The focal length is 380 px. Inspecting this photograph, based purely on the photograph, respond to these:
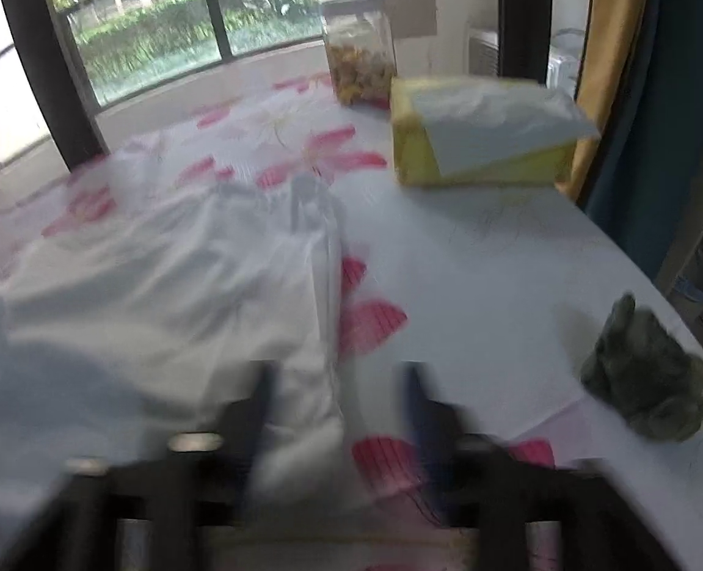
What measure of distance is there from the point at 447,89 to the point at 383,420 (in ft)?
0.672

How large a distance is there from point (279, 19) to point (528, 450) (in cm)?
205.4

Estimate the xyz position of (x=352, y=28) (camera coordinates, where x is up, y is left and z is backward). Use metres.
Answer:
(0.239, -0.003, -0.291)

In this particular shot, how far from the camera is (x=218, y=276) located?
0.208 meters

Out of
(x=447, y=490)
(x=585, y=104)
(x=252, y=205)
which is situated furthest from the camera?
(x=585, y=104)

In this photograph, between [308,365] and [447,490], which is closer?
[447,490]

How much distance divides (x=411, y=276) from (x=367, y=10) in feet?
0.859

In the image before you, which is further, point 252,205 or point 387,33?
point 387,33

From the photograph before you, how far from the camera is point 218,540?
112mm

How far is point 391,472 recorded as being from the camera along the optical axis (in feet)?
0.415

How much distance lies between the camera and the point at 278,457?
0.130m

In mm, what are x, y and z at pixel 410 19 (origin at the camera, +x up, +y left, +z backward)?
(1364, -317, -1565)

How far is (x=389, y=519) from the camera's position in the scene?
0.377 feet

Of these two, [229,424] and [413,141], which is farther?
[413,141]

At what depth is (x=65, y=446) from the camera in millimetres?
139

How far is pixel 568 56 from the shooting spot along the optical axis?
126.3 cm

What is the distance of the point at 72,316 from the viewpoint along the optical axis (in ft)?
0.620

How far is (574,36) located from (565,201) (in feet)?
5.977

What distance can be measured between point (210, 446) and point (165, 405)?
9.8 cm

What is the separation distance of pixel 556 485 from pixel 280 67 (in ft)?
6.407

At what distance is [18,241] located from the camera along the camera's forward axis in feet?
0.996

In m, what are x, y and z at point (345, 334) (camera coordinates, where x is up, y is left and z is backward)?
(-0.022, 0.003, -0.170)

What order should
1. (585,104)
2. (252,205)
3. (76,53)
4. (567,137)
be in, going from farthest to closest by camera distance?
1. (76,53)
2. (585,104)
3. (252,205)
4. (567,137)
